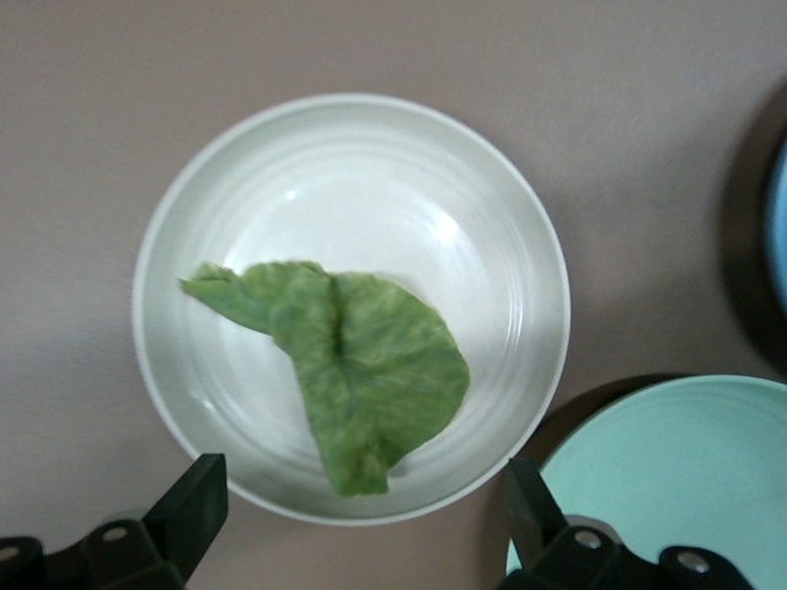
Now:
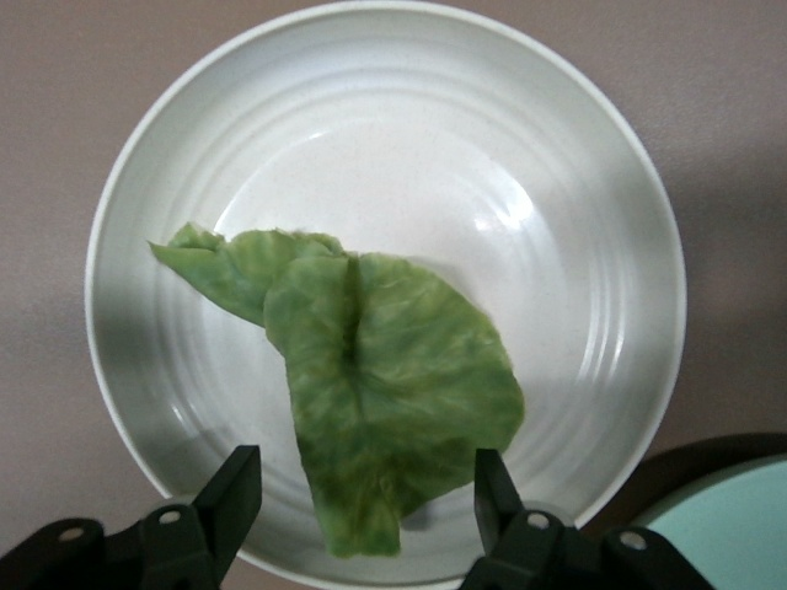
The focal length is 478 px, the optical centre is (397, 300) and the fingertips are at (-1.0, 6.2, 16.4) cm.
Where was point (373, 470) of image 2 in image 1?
[363, 431]
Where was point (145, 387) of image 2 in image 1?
[183, 390]
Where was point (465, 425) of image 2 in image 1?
[427, 391]
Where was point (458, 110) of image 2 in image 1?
[398, 163]
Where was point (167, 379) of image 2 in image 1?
[198, 382]
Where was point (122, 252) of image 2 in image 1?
[158, 288]
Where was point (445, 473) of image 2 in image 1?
[417, 429]
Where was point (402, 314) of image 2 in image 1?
[373, 314]
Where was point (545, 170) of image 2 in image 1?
[465, 201]
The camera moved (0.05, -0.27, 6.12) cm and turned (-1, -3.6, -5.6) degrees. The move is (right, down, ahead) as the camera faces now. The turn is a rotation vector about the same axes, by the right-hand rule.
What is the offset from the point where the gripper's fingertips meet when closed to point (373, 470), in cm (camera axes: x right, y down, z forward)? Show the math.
Match in image 1: (363, 431)
Lens distortion: small
With the camera's turn undone = (363, 431) rotated by (1, 3.6, 5.6) degrees = (381, 419)
Disparity in y = 419 - 470 = -51 px
Pixels from centre = 419 - 300 = 119 px
Depth = (focal length · move down - pixels from centre · move ahead) / disparity = (478 · (-0.27) - 119 · 6.12) / (-51) = (-129.06 - 728.28) / (-51) = -857.34 / (-51) = 16.8 cm
Right of the camera = (x - centre x) · depth / focal length = (373 - 397) · 16.8 / 478 = -0.8 cm
Down from the camera = (y - centre y) · depth / focal length = (470 - 300) · 16.8 / 478 = 6.0 cm
From the fingertips = (right, down, depth) - fingertips = (-0.8, 6.0, 16.8) - (-1.0, 6.2, 16.4) = (0.2, -0.2, 0.4) cm
Between the fingers? yes
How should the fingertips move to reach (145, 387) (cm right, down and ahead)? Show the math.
Match in image 1: (183, 390)
Lens distortion: small
With the camera's turn undone = (183, 390) rotated by (1, 3.6, 5.6) degrees = (212, 360)
Disparity in x = 212 - 145 = 67 px
Pixels from centre = 212 - 397 = -185 px
Depth = (focal length · move right - pixels from centre · move ahead) / disparity = (478 · 0.05 - (-185) · 6.12) / 67 = (23.9 - (-1132.2)) / 67 = 1156.1 / 67 = 17.3 cm
Right of the camera = (x - centre x) · depth / focal length = (145 - 397) · 17.3 / 478 = -9.1 cm
Down from the camera = (y - centre y) · depth / focal length = (387 - 300) · 17.3 / 478 = 3.1 cm
From the fingertips = (right, down, depth) - fingertips = (-9.1, 3.1, 17.3) - (-1.0, 6.2, 16.4) = (-8.1, -3.1, 0.9) cm
Between the fingers? no
